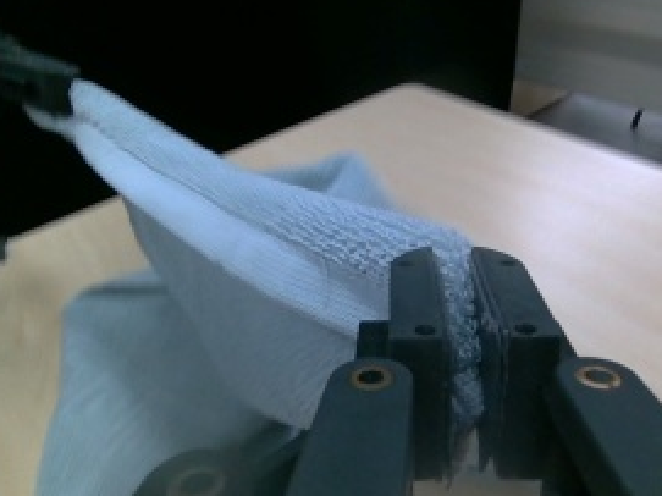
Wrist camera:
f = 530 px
closest to cam between pixel x=636, y=98 and pixel x=521, y=416? pixel x=521, y=416
For this image, determine the depth of pixel x=560, y=54. I need it in meters. 1.631
Out of the towel located at x=257, y=262 and pixel x=401, y=113, which is closer in? towel located at x=257, y=262
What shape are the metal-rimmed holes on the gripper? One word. Round
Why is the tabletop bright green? It isn't; it's light beige.
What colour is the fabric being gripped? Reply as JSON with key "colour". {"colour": "light blue"}
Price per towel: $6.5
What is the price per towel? The price is $6.5 per towel.
What is the Euclidean distance between pixel x=489, y=169 and the towel located at x=257, y=262, in meters? 0.424
